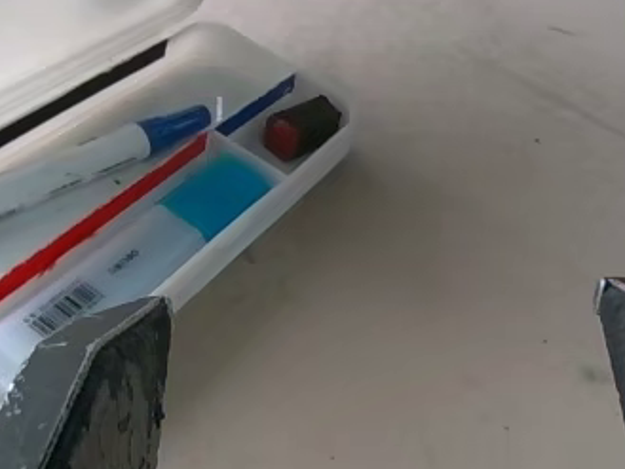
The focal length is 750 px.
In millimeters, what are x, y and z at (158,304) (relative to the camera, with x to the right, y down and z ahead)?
(-20, 9, 99)

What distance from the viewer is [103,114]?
0.963 feet

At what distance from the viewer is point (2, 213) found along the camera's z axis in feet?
0.79

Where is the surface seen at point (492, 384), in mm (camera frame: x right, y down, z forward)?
(61, 51, 250)

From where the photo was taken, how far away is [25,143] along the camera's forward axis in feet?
0.89

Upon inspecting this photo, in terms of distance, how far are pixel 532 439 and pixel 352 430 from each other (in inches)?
2.41

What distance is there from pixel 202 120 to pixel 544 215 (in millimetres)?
150

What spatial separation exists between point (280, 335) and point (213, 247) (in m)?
0.04

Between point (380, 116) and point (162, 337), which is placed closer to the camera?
point (162, 337)

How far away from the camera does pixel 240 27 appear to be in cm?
36.5

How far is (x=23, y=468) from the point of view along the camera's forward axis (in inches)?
2.44

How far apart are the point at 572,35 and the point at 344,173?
222 millimetres

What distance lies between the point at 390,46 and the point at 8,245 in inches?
9.01

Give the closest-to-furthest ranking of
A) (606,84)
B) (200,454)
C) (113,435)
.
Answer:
(113,435), (200,454), (606,84)

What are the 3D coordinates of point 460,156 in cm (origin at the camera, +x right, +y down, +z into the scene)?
(6.6, -3.5, 33.8)

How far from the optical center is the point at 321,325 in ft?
0.82

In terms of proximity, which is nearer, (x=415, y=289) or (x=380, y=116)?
(x=415, y=289)

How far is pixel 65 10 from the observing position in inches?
10.56

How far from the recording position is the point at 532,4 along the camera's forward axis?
0.47 meters

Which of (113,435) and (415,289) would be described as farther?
(415,289)

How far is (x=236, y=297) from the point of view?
249 mm

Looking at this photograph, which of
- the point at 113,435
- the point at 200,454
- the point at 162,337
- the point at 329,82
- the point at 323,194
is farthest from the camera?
the point at 329,82

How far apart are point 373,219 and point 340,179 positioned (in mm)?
24
